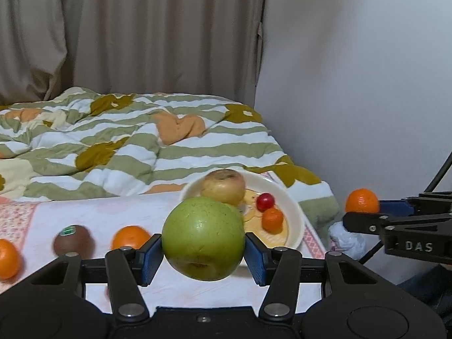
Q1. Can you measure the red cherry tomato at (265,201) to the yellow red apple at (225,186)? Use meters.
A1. From the red cherry tomato at (265,201) to the yellow red apple at (225,186) it is 0.084 metres.

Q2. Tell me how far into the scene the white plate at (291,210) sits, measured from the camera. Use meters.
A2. From the lens, the white plate at (291,210) is about 0.398 metres away.

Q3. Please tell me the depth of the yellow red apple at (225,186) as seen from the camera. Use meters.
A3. The yellow red apple at (225,186) is at a depth of 0.368 metres.

